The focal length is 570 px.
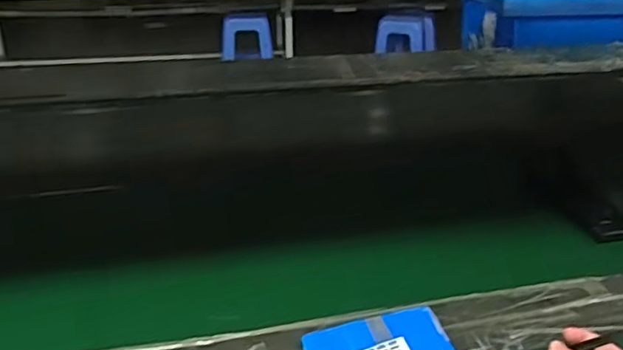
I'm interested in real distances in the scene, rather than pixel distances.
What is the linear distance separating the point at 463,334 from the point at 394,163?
19.03 inches

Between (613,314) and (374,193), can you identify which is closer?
(613,314)

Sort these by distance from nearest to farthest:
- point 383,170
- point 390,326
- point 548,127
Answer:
point 390,326, point 548,127, point 383,170

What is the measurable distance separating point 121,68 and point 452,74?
87.9 cm

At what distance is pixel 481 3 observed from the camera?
2157mm

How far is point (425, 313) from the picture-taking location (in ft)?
1.87

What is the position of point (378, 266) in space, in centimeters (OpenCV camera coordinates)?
(11.7, 15.0, 97.8)

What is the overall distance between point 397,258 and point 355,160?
18.6 cm

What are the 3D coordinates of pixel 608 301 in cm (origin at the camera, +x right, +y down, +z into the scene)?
(30.5, 12.9, 57.4)

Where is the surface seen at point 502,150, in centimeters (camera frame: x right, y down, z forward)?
(32.1, -4.1, 92.8)

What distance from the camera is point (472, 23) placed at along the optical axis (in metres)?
2.32

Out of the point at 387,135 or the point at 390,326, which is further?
the point at 387,135

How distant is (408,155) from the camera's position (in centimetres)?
99.6

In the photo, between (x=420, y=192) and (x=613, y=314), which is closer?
(x=613, y=314)

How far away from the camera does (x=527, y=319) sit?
0.57 m

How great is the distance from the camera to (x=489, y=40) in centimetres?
220.3

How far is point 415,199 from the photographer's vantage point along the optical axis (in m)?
0.99

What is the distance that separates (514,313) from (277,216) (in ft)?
1.76

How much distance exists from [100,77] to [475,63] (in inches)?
38.42

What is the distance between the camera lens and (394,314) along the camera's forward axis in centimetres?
56.9

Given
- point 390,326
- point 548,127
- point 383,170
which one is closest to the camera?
point 390,326

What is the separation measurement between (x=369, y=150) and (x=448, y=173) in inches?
5.85

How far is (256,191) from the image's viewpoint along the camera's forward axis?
1.04 meters
